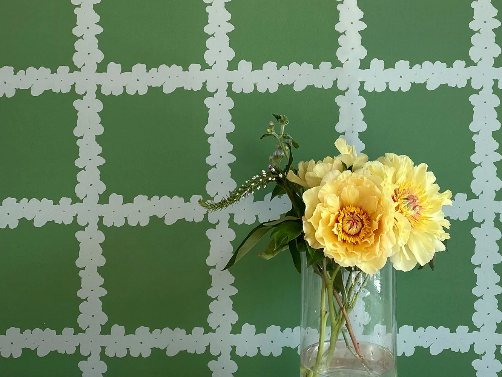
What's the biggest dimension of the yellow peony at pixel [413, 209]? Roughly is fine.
0.11 m
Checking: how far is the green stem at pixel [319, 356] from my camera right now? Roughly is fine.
0.88 m
